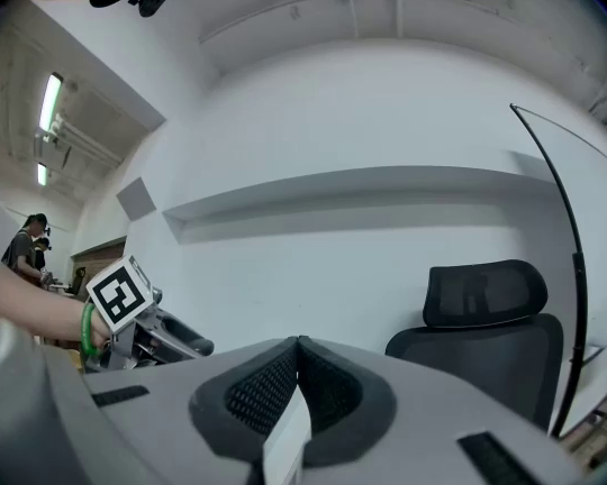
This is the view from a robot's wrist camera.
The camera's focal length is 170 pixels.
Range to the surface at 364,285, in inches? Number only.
21.9
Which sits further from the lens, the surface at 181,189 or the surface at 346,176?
surface at 181,189
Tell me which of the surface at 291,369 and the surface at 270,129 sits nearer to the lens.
surface at 291,369
